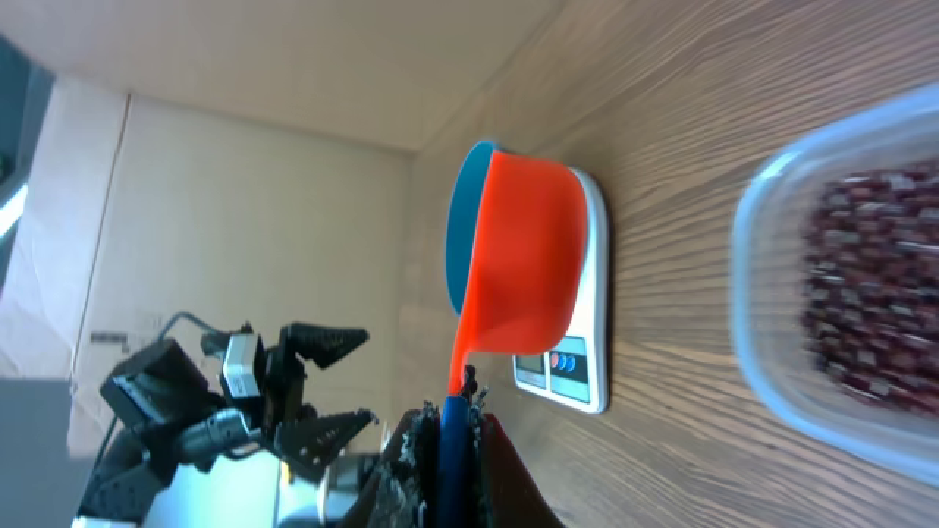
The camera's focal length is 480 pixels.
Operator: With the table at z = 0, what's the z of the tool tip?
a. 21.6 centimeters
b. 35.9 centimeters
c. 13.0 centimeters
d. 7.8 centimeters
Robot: a
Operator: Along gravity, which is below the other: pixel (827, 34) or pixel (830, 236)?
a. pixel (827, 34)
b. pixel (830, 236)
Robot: a
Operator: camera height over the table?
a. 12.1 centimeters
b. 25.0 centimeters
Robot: b
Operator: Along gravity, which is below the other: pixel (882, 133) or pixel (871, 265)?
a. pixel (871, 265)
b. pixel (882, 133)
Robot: a
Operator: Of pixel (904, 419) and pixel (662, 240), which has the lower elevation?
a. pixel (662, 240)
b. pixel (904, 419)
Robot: a
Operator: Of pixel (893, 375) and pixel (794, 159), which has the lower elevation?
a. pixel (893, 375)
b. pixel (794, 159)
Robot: a
